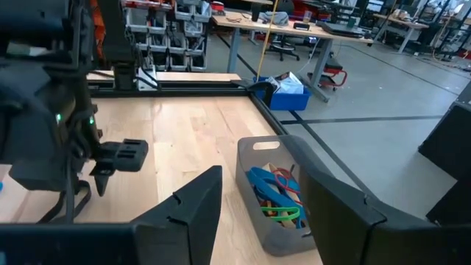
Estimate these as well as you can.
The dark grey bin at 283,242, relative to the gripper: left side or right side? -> right
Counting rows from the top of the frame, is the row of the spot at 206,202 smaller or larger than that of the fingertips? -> larger
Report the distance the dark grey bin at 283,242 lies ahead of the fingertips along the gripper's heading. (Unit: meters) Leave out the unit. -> 0.155
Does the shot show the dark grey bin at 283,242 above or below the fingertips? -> below
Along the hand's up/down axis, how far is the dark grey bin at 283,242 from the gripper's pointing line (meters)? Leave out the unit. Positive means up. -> -0.195
